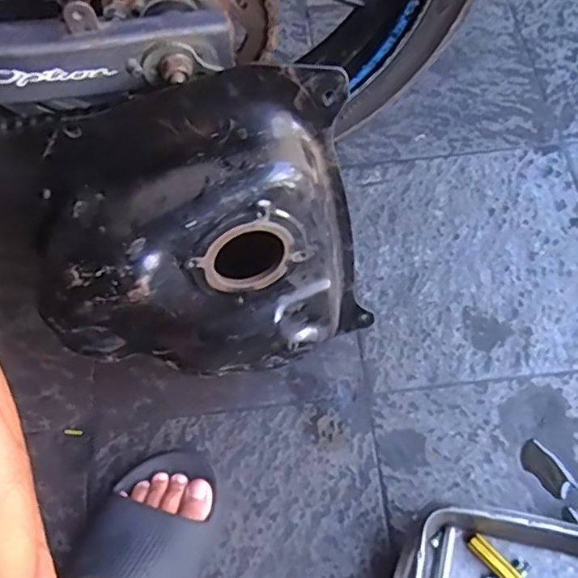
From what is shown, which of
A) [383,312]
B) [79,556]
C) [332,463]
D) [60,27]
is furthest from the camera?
[383,312]

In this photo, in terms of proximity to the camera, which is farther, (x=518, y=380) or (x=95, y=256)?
(x=518, y=380)

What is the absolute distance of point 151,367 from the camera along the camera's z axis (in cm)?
64.7

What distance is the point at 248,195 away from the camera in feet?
1.366

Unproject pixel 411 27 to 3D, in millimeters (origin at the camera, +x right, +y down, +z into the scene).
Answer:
(113, -240, 543)

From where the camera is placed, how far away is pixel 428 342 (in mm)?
650

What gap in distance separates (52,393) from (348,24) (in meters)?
0.500

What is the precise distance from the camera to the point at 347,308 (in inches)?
23.88

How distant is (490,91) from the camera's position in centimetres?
79.2

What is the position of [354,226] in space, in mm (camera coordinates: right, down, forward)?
(80, -76, 715)

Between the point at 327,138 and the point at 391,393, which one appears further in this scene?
the point at 391,393

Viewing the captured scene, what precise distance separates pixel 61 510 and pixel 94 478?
0.041m

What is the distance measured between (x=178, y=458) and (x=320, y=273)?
24.2cm

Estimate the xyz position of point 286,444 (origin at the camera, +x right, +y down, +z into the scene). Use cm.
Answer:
(-0.2, 16.0, 61.1)

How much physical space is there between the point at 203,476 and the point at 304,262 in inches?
9.58

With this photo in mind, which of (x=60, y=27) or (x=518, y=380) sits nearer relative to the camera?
(x=60, y=27)

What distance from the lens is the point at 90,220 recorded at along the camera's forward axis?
447 mm

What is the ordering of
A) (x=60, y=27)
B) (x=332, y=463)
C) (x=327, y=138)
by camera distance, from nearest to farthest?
1. (x=60, y=27)
2. (x=327, y=138)
3. (x=332, y=463)

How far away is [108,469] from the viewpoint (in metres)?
0.607

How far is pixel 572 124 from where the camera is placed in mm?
763

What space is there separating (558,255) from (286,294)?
367 millimetres

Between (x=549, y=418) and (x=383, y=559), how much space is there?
22.3 centimetres

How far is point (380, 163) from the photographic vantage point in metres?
0.748
